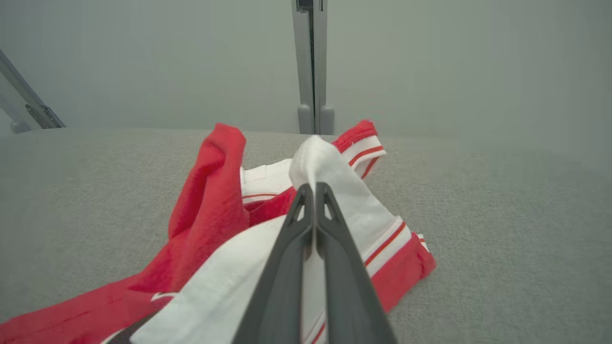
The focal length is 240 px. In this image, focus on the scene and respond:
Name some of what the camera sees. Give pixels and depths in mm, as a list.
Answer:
- garment (205, 215): 137 mm

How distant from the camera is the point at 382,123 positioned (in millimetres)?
677

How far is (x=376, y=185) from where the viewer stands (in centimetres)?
27.1

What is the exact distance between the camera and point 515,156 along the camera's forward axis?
1.007 feet

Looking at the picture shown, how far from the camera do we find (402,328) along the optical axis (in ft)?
0.554

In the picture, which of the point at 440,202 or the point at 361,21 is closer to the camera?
the point at 440,202

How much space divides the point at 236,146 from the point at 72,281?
0.209 m

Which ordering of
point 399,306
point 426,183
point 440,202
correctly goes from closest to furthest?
point 399,306 < point 440,202 < point 426,183

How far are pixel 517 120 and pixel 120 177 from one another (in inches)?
33.97

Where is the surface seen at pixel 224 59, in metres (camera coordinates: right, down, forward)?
(-0.216, -0.297, 0.621)

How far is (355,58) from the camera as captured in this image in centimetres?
56.8

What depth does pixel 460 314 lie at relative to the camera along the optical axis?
0.570ft

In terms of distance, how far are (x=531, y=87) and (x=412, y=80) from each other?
279mm

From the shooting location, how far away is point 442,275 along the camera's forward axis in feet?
0.639

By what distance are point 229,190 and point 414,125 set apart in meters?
0.646

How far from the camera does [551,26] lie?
1.484 feet

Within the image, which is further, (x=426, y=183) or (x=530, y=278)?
(x=426, y=183)

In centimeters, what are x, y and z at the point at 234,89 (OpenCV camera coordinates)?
(-20.7, -23.7, 67.7)
